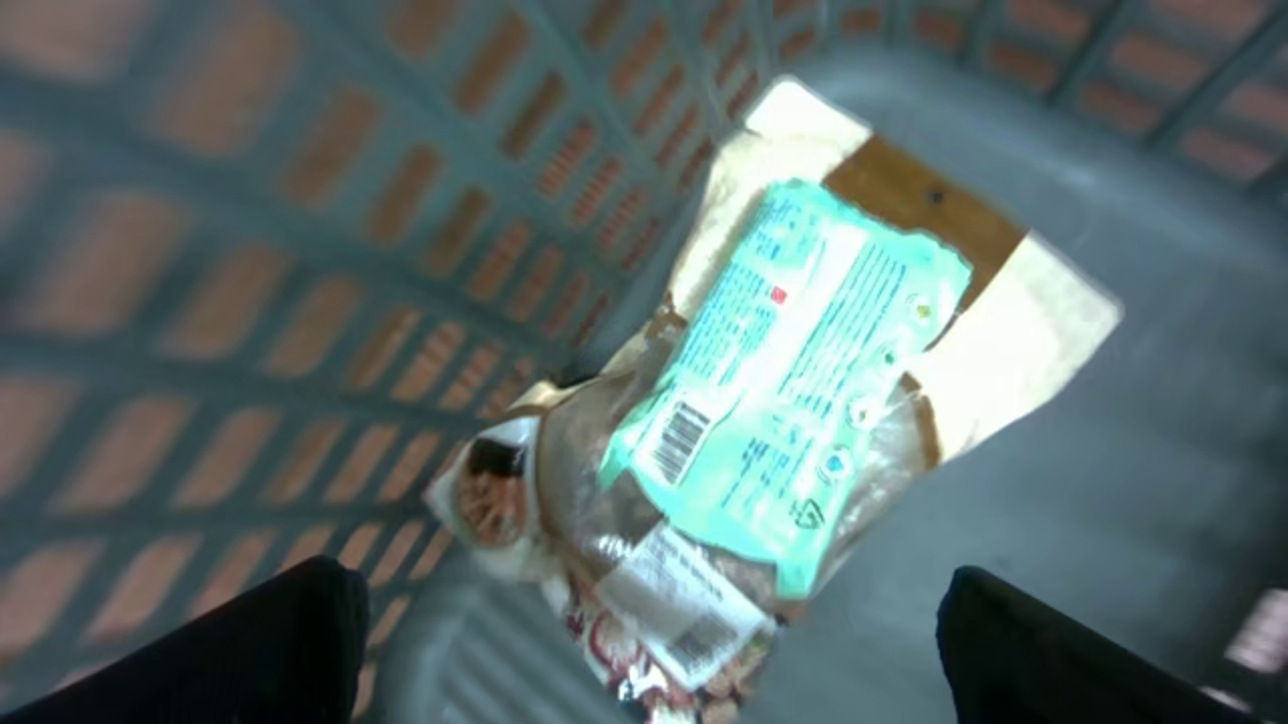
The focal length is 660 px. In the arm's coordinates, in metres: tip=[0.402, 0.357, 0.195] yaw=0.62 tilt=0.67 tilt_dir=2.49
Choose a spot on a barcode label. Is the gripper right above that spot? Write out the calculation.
Barcode label: at (687, 425)
Going straight down, the gripper lands at: (722, 535)
Gap right in the picture ≈ -0.010 m
Gap up in the picture ≈ 0.034 m
Picture right, in the arm's axes = (cos(yaw), sin(yaw)) = (cos(0.62), sin(0.62)) = (0.814, 0.581)
Picture up, in the arm's axes = (-sin(yaw), cos(yaw)) = (-0.581, 0.814)
Move = gap right * picture right + gap up * picture up = -0.010 * (0.814, 0.581) + 0.034 * (-0.581, 0.814) = (-0.028, 0.022) m
New position = tip + move = (0.402, 0.357) + (-0.028, 0.022) = (0.374, 0.379) m
Length of the move = sqrt((-0.028)^2 + 0.022^2) = 0.036 m
Lined up (within 0.02 m)? 0.036 >= 0.02, so no
